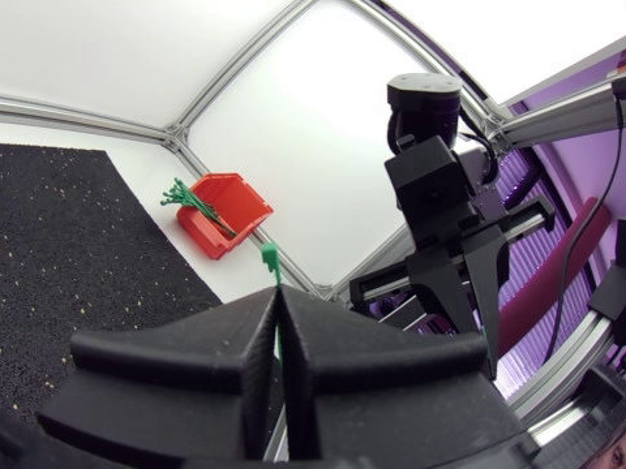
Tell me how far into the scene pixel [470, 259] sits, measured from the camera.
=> about 6.4in
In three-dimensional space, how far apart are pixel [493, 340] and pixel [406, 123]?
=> about 6.5in
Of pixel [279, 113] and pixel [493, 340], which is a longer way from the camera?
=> pixel [279, 113]
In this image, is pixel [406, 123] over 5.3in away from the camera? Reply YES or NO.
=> YES
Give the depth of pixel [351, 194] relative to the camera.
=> about 32.9in
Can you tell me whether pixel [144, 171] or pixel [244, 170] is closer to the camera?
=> pixel [144, 171]
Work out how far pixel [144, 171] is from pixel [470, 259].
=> about 27.0in
